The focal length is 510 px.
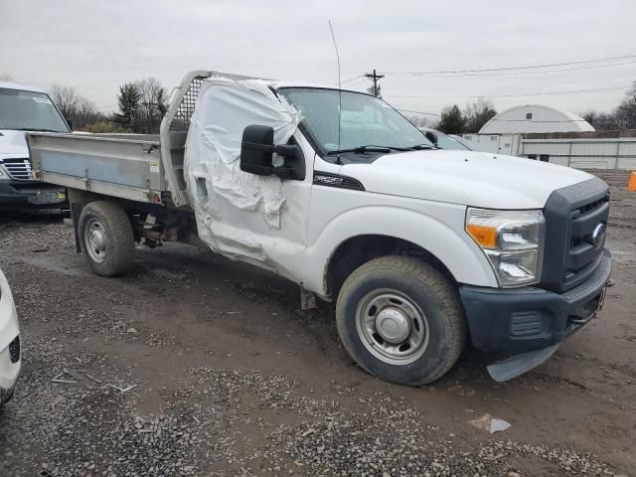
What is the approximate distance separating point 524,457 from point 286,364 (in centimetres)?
178

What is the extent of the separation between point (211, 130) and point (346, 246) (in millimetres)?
1652

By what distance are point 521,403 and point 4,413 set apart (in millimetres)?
3296

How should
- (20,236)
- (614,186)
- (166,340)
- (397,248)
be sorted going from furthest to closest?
1. (614,186)
2. (20,236)
3. (166,340)
4. (397,248)

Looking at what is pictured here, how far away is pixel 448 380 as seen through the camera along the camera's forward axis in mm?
3656

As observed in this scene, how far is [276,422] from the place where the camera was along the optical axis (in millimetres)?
3102

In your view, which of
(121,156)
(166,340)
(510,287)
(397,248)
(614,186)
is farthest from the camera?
(614,186)

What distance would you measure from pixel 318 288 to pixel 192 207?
1654mm

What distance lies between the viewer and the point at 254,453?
9.23 feet

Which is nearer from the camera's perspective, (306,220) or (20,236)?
(306,220)

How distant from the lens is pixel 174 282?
5.88 metres

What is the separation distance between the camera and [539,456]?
282 centimetres

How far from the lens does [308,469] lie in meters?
2.69

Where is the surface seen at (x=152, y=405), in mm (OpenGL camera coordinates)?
(-1066, -1079, -3260)

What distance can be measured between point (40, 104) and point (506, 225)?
33.9 ft

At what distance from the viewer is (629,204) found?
12.4 m

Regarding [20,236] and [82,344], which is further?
[20,236]

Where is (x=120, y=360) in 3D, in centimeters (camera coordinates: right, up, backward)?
(-152, -94, -390)

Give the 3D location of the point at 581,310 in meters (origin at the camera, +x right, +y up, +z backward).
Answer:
(1.76, -0.48, -3.38)

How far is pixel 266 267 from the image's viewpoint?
4.34 metres

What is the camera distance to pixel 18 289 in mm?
5512

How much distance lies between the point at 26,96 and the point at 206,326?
324 inches

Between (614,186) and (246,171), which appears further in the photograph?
(614,186)
